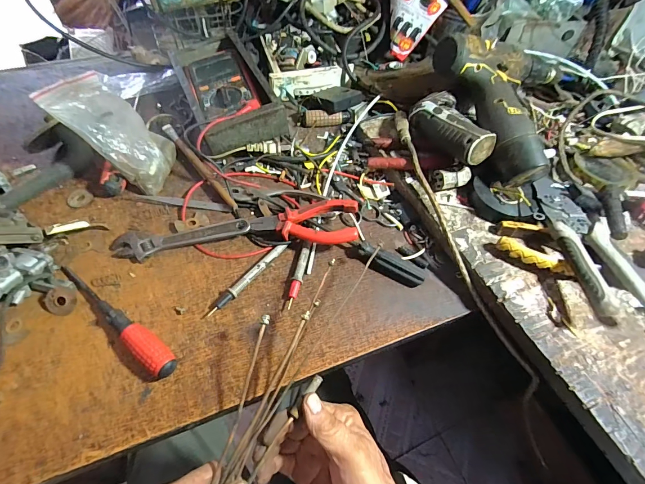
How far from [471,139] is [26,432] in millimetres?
482

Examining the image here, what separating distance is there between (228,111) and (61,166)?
0.209 meters

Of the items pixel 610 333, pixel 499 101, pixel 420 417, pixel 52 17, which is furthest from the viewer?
pixel 52 17

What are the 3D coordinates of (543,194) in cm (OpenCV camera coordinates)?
(24.9, -5.4, 38.7)

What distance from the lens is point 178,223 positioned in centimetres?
38.1

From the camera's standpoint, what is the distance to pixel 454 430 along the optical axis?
3.374ft

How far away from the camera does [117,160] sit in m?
0.371

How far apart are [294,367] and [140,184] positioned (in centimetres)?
27.8

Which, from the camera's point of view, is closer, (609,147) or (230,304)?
(230,304)

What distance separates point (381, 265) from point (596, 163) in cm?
31.1

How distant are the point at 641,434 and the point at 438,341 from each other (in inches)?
34.24

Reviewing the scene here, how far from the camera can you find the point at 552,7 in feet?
1.738

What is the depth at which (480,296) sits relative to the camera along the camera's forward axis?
0.355 meters

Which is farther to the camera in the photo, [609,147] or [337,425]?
[609,147]

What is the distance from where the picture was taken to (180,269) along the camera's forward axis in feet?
1.169

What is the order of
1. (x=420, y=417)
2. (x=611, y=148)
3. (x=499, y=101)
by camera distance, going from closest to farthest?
(x=499, y=101)
(x=611, y=148)
(x=420, y=417)

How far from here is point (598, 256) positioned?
1.129 feet

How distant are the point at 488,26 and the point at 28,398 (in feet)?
2.444

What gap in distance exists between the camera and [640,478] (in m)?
0.261

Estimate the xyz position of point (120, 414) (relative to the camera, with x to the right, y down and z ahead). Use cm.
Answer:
(-17.0, 14.5, 27.6)

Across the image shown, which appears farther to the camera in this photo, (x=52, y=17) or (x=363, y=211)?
(x=52, y=17)

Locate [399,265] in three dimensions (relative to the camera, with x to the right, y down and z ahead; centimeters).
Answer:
(8.2, 2.5, 36.0)

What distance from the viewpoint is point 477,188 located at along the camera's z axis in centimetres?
38.6
